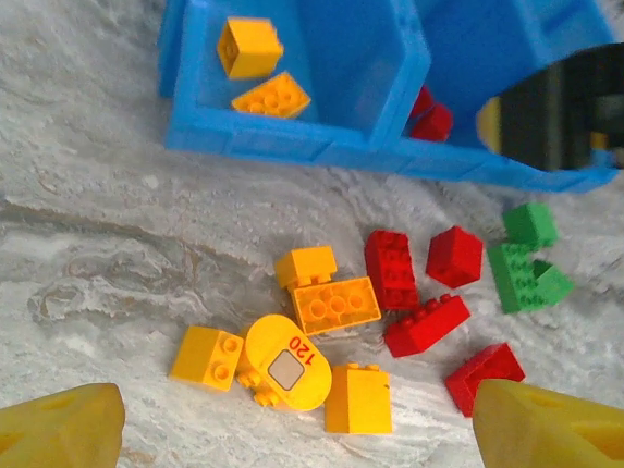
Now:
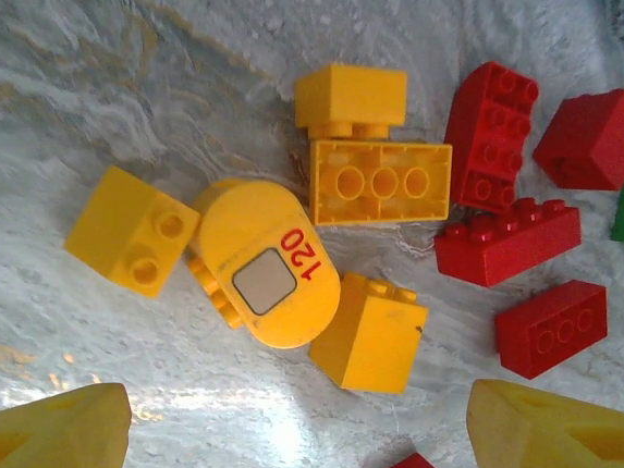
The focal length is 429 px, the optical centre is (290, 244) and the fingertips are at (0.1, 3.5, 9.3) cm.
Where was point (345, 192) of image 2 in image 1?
[317, 314]
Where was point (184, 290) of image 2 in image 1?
[237, 397]
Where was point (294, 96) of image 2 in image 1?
[275, 272]
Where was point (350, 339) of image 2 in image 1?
[345, 398]
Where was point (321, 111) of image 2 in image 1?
[292, 275]
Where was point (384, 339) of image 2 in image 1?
[367, 395]
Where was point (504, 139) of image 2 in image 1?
[398, 267]
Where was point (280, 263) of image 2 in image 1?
[291, 358]
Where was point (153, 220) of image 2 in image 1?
[220, 345]
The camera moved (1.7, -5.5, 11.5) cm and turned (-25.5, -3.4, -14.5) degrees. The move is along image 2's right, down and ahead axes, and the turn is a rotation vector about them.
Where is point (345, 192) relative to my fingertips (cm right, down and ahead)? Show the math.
Same point in image 1: (317, 314)
Lens distortion: small
Corrected for the turn = (317, 314) rotated by (25.5, 3.4, 14.5) degrees = (350, 129)
Disparity in y = 129 - 192 = -63 px
Pixels from centre = 129 - 244 = -115 px
Depth = (focal length * move down - pixels from centre * move ahead) / disparity = (429 * (-5.5) - (-115) * 11.5) / (-63) = (-2359.5 - (-1322.5)) / (-63) = -1037 / (-63) = 16.5 cm
Right of the camera = (x - centre x) * depth / focal length = (345 - 290) * 16.5 / 429 = 2.1 cm
Down from the camera = (y - centre y) * depth / focal length = (192 - 244) * 16.5 / 429 = -2.0 cm
Offset = (right, down, depth) - fingertips = (2.1, -2.0, 16.5) - (0.1, 3.5, 9.3) = (2.0, -5.5, 7.2) cm
Is that point where the fingertips would close? no
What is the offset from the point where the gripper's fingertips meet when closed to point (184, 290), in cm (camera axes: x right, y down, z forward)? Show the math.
Same point in image 1: (237, 397)
Lens distortion: small
Corrected for the turn = (237, 397) rotated by (25.5, 3.4, 14.5) degrees = (254, 188)
Disparity in y = 188 - 290 = -102 px
Pixels from centre = 188 - 244 = -56 px
Depth = (focal length * move down - pixels from centre * move ahead) / disparity = (429 * (-5.5) - (-56) * 11.5) / (-102) = (-2359.5 - (-644)) / (-102) = -1715.5 / (-102) = 16.8 cm
Right of the camera = (x - centre x) * depth / focal length = (184 - 290) * 16.8 / 429 = -4.2 cm
Down from the camera = (y - centre y) * depth / focal length = (290 - 244) * 16.8 / 429 = 1.8 cm
Offset = (right, down, depth) - fingertips = (-4.2, 1.8, 16.8) - (0.1, 3.5, 9.3) = (-4.3, -1.7, 7.5) cm
Is that point where the fingertips would close? no
